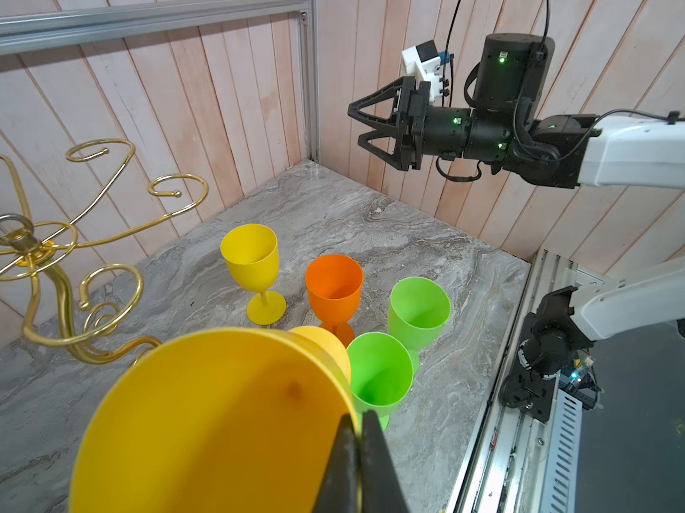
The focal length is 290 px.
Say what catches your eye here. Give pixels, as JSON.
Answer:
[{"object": "tilted yellow wine glass", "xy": [221, 422]}]

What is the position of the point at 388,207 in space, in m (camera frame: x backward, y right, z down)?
(-0.784, 0.126, -0.124)

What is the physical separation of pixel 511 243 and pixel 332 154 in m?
0.582

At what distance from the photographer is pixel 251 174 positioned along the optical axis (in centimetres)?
81.4

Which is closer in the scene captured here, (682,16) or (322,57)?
(682,16)

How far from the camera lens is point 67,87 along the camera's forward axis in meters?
0.476

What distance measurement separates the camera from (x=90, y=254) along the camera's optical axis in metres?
0.581

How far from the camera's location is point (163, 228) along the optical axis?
680 mm

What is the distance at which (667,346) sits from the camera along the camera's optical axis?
52.4 centimetres

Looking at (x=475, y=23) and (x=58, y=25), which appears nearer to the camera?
(x=58, y=25)

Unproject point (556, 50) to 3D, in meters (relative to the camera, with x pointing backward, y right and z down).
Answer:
(-0.509, 0.391, -0.352)

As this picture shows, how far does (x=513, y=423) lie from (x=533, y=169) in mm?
366

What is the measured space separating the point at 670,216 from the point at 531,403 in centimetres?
44.7

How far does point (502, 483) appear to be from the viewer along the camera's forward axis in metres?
0.388

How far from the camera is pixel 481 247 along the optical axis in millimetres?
695

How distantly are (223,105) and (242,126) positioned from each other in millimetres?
64

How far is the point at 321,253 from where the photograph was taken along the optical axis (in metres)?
0.668

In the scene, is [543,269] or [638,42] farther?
[543,269]
